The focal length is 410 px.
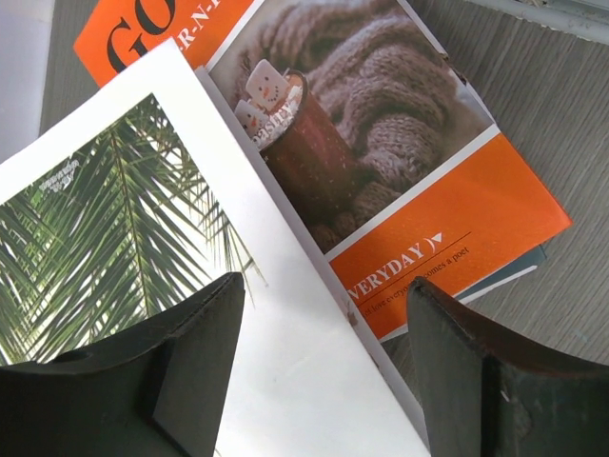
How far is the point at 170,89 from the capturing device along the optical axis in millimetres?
188

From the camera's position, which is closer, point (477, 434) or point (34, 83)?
point (477, 434)

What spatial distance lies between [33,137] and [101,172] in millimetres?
354

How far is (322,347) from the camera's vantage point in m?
0.174

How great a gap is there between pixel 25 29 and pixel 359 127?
0.407 metres

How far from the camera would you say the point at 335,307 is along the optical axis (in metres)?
0.171

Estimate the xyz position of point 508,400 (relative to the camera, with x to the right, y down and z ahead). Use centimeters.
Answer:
(3.3, 2.8, 6.4)

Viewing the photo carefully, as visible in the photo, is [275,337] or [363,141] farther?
[363,141]

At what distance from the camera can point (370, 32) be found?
0.194 m

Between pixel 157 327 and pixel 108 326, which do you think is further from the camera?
pixel 108 326

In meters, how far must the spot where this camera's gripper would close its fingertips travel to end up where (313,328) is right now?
0.034

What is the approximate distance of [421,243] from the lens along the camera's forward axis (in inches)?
7.92

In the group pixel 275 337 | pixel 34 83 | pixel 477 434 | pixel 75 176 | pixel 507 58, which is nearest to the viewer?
pixel 477 434

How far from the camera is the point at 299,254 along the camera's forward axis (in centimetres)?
17.2

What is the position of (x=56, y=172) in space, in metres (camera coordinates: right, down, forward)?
(-0.118, -0.026, 0.203)

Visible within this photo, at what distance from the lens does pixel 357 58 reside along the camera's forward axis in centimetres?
20.1

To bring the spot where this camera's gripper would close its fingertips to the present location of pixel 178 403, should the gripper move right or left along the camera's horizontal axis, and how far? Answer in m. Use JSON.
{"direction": "left", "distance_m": 0.034}

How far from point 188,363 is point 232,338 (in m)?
0.042

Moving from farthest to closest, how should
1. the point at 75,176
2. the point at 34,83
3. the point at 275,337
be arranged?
the point at 34,83 > the point at 75,176 > the point at 275,337

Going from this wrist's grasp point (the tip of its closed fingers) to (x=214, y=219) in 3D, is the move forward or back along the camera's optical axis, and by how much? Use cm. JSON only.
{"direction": "forward", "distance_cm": 2.9}

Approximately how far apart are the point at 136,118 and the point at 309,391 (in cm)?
14.3

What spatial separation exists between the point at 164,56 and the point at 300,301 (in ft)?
0.415

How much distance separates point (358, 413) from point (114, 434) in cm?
12.9

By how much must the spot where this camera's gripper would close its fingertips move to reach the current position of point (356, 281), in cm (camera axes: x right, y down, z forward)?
(2.2, 0.9, 7.2)

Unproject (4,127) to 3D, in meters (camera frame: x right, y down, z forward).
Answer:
(-0.319, -0.108, 0.457)

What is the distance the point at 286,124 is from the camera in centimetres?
22.6

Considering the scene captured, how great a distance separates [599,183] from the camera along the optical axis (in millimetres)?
209
